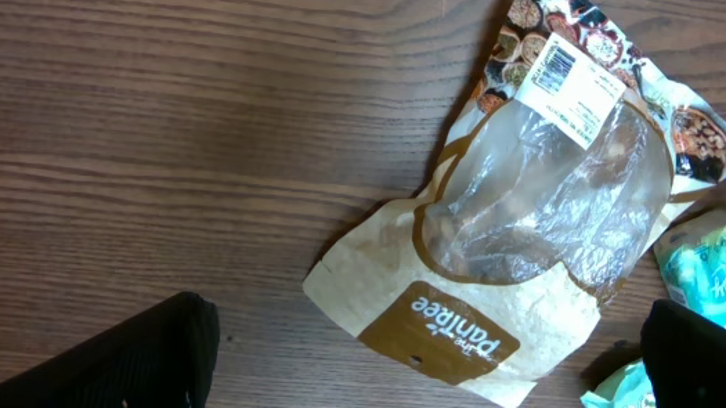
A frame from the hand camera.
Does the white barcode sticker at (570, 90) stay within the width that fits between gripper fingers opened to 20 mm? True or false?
false

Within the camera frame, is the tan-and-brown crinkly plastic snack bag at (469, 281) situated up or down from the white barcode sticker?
down

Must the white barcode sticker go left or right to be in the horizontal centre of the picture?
left

